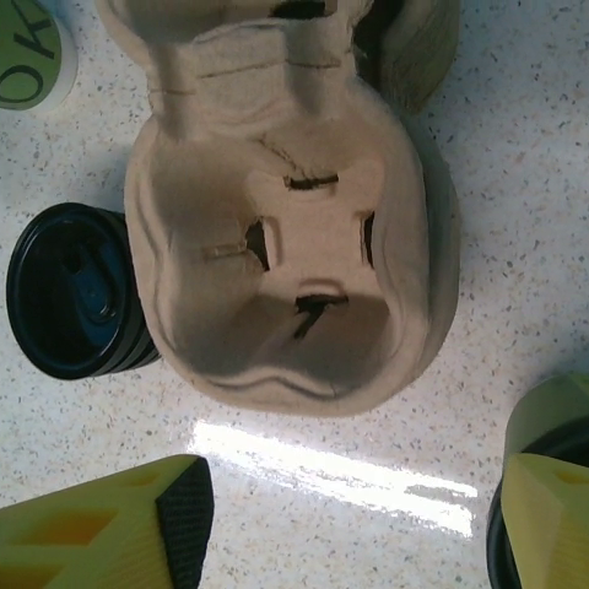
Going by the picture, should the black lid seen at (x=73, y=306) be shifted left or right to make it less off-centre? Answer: Right.
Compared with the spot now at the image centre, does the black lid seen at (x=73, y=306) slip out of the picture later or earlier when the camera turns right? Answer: Earlier.
